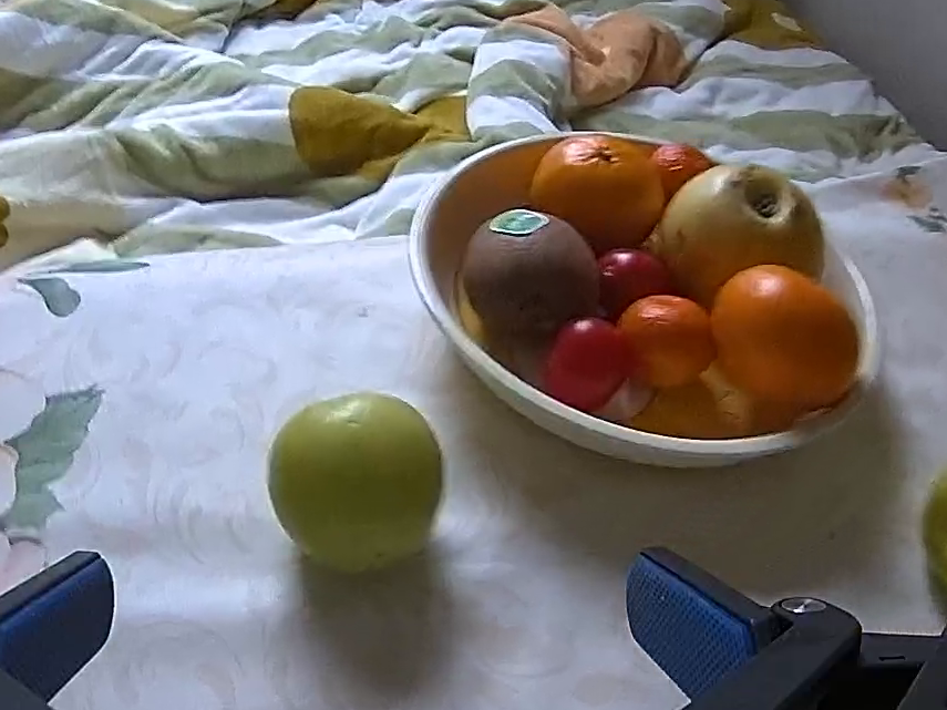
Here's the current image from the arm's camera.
Input: how wide is the green apple at (358, 460), more than 3 centimetres?
1) No
2) Yes
Output: 2
Input: Quick one: depth of the green apple at (358, 460)?
1) 41.9 centimetres
2) 23.3 centimetres
Output: 2
Input: Figure out whether the fruit bowl at (487, 185) or the small red tomato at (592, 355) is nearer the camera.
1) the small red tomato
2) the fruit bowl
Output: 1
